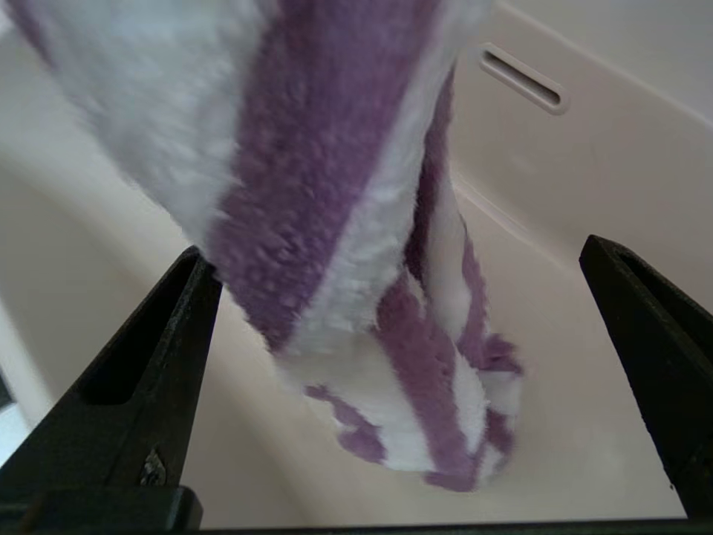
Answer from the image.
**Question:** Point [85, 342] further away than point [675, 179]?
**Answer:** yes

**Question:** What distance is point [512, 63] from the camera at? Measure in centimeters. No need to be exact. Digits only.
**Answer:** 27

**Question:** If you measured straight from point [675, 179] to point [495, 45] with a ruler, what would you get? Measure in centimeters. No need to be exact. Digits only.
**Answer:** 12

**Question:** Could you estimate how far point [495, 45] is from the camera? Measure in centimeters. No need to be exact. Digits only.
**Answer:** 27

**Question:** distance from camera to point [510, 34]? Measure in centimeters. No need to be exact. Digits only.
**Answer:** 26

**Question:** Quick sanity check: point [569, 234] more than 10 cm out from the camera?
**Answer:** yes

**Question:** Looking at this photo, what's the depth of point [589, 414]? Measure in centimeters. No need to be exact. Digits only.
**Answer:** 27

